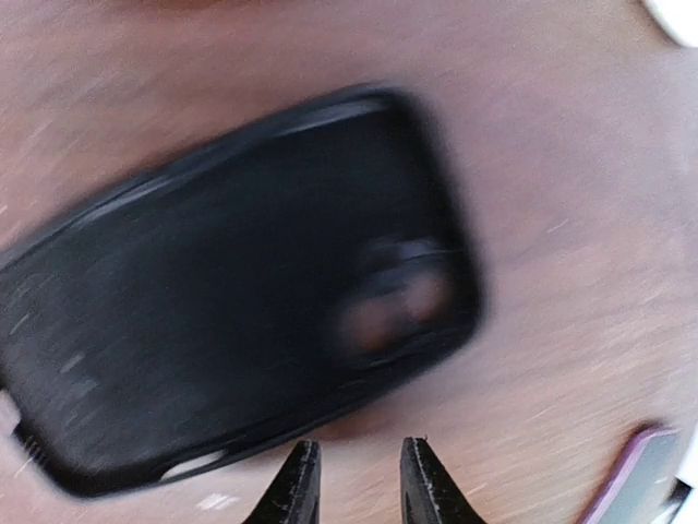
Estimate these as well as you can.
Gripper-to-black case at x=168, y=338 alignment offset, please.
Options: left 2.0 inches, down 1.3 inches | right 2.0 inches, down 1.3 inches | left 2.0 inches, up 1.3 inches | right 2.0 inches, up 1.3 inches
left 2.0 inches, up 1.3 inches
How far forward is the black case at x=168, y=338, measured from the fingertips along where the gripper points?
0.3 inches
